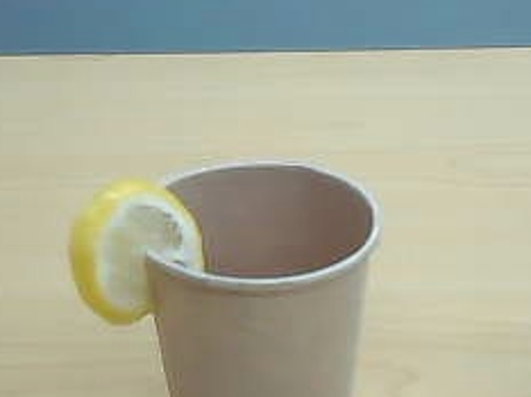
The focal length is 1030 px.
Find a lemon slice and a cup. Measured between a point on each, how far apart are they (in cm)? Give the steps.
Lemon slice: pixel (135, 221), depth ≈ 28.6 cm
Cup: pixel (262, 323), depth ≈ 27.8 cm
Difference across the image ≈ 4.5 cm
Depth difference = 28.6 - 27.8 = 0.8 cm
Distance = √(difference across the image² + depth difference²) = √(4.5² + 0.8²) = 4.6 cm
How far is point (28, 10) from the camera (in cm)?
70.0
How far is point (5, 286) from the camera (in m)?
0.45
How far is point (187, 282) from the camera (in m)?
0.28
